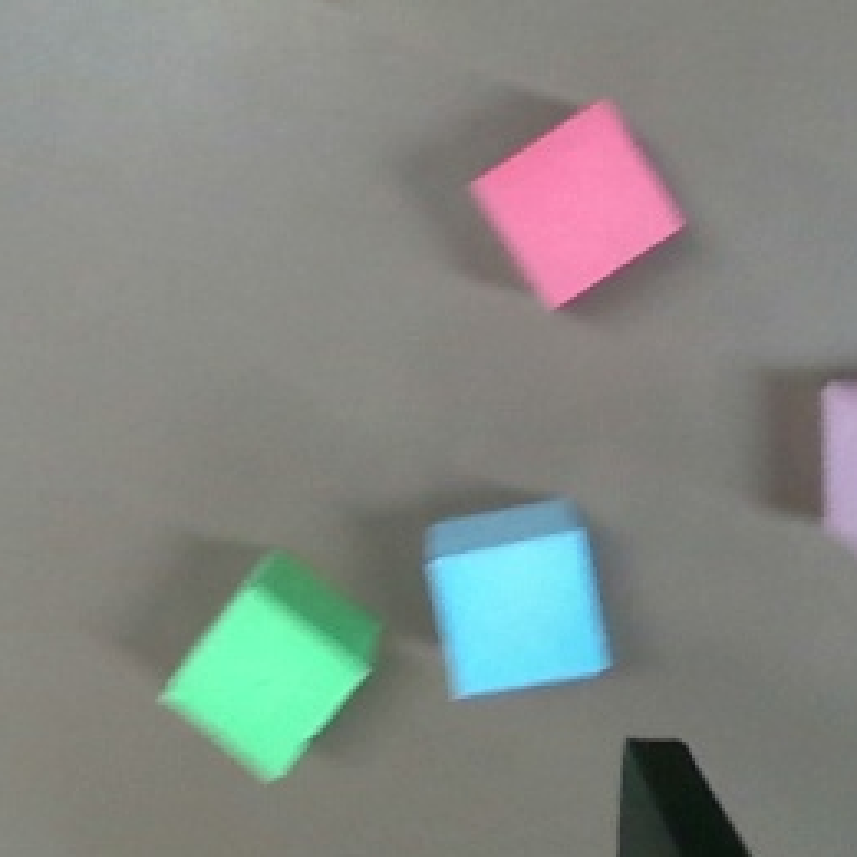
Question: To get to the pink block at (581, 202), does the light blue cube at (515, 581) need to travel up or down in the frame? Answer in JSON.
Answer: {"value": "up"}

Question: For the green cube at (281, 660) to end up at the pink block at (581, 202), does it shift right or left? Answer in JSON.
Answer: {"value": "right"}

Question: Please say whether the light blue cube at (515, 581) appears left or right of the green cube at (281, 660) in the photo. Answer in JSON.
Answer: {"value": "right"}

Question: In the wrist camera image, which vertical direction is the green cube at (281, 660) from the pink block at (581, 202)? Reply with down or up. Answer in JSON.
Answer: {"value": "down"}

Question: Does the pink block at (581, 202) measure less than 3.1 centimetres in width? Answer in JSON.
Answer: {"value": false}

